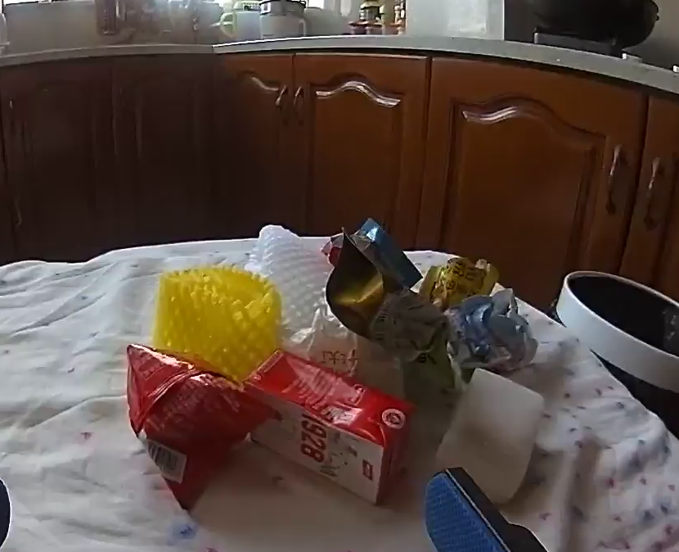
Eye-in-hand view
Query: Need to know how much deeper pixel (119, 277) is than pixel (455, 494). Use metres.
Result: Pixel (119, 277) is farther from the camera than pixel (455, 494) by 0.331 m.
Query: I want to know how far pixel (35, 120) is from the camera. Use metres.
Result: The distance from the camera to pixel (35, 120) is 1.249 m.
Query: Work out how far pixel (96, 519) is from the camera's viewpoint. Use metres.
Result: Pixel (96, 519) appears at a camera distance of 0.194 m.
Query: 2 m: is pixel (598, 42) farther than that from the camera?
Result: no
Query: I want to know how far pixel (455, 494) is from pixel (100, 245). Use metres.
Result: Pixel (455, 494) and pixel (100, 245) sit about 1.632 m from each other.
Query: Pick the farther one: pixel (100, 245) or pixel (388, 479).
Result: Of pixel (100, 245) and pixel (388, 479), the one sitting further away is pixel (100, 245).
